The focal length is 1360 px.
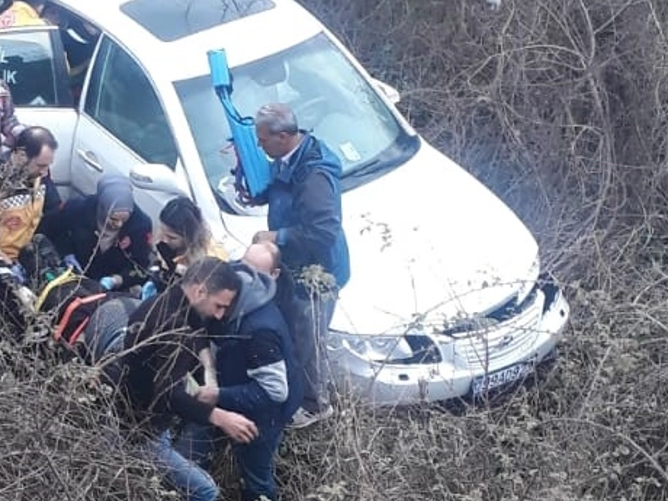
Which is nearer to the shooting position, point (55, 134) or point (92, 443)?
point (92, 443)

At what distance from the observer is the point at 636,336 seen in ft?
22.0

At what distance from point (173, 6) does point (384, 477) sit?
2806 millimetres

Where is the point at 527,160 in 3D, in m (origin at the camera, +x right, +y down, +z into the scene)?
(1.17, -0.55, 8.48)

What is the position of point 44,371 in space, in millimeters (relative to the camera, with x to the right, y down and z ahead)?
(-1127, 471, 5233)

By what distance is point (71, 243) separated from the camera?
6.18m

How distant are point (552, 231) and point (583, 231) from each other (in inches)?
6.6

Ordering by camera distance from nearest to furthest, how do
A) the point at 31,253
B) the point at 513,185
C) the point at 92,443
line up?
the point at 92,443, the point at 31,253, the point at 513,185

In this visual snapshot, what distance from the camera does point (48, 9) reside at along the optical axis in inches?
276

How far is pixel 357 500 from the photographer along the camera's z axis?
17.5 ft

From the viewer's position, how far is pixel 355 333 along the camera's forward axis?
5.91 metres

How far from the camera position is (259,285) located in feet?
16.8

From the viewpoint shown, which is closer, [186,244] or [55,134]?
[186,244]

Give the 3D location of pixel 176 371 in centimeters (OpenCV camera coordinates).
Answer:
(-59, 45, 509)

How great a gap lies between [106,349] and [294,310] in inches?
36.4

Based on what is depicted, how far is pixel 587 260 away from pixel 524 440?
2426mm

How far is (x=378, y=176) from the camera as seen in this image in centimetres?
669

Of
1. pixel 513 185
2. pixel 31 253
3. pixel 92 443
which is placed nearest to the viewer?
pixel 92 443

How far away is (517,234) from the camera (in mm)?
6697

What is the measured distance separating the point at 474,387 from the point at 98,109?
2.34 m

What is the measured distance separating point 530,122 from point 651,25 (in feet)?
3.85

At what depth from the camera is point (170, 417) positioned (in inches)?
207

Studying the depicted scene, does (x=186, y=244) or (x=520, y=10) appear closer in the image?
(x=186, y=244)
